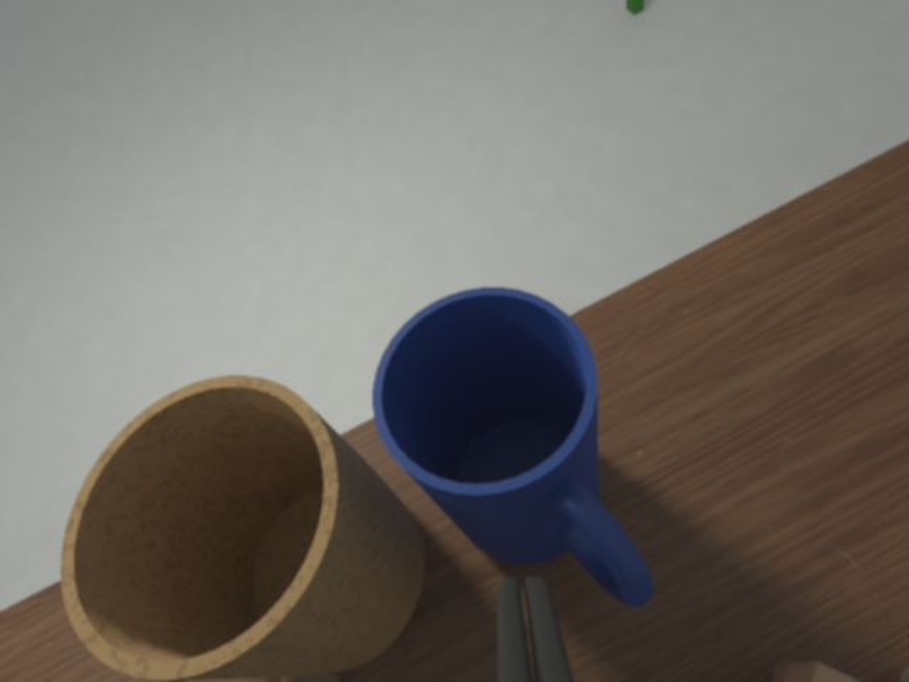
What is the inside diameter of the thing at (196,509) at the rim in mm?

81 mm

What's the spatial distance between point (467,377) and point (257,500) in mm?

114 mm

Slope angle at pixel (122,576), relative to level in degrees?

89°

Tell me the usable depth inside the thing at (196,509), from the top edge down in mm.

106 mm

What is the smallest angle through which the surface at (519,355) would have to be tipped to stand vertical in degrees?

0°

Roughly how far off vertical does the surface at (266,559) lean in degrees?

89°

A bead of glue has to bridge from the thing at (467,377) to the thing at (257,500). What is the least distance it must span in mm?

15 mm

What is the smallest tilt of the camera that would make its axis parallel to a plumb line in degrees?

32°

